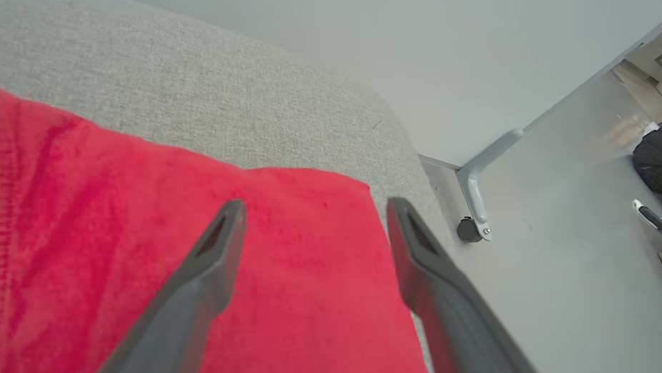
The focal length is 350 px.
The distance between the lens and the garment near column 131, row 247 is 12.6cm.
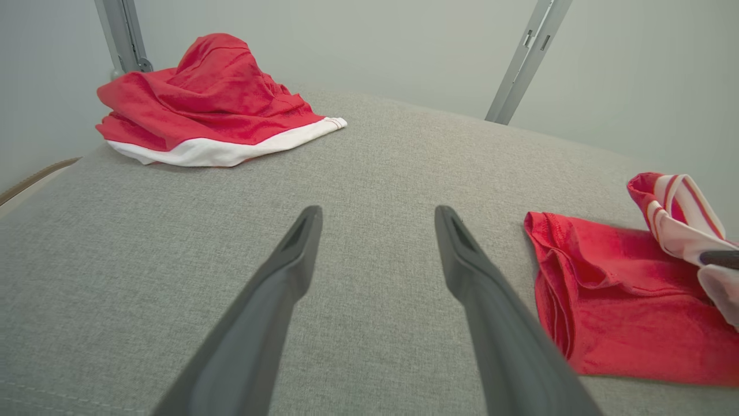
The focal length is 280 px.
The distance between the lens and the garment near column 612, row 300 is 20.5cm.
